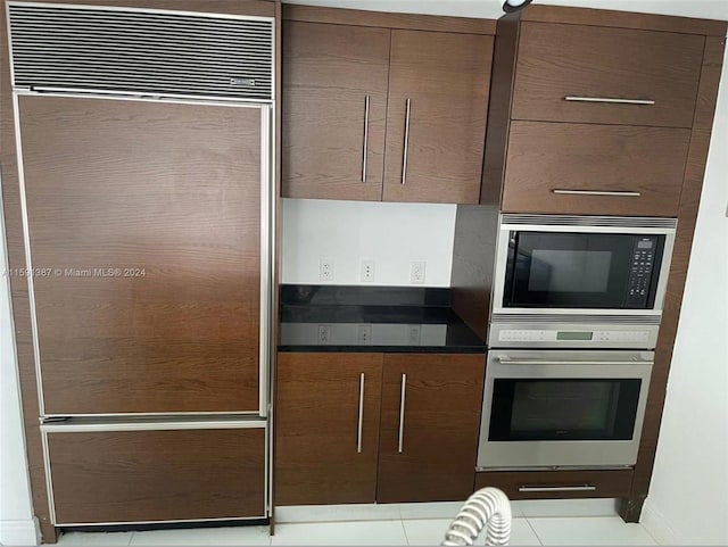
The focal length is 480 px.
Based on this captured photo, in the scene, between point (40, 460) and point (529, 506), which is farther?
point (529, 506)

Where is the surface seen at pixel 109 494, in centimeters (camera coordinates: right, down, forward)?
(-94, 82, 176)

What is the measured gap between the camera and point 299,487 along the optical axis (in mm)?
1861

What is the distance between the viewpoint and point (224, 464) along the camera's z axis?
1.79 meters

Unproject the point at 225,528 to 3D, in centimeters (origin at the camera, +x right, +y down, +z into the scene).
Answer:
(-56, 103, 193)

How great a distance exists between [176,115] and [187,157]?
0.13 metres

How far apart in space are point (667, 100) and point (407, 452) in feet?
5.28

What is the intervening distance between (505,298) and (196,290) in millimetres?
1119

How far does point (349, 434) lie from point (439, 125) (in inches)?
49.0

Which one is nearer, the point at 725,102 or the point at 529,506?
the point at 725,102

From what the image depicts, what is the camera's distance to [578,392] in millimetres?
1879

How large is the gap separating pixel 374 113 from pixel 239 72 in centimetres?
52

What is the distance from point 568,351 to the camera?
183cm

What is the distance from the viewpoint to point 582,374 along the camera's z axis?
6.03ft

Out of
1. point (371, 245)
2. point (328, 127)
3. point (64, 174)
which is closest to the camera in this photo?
point (64, 174)

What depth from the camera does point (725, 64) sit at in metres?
1.70

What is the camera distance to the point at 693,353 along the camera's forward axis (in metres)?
1.81

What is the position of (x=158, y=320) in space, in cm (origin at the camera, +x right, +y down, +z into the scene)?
(-71, 16, 165)

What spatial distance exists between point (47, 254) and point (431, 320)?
148 centimetres

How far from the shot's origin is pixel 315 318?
81.0 inches

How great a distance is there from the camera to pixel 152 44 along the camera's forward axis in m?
1.49

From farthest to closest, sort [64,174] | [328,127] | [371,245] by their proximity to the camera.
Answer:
[371,245]
[328,127]
[64,174]
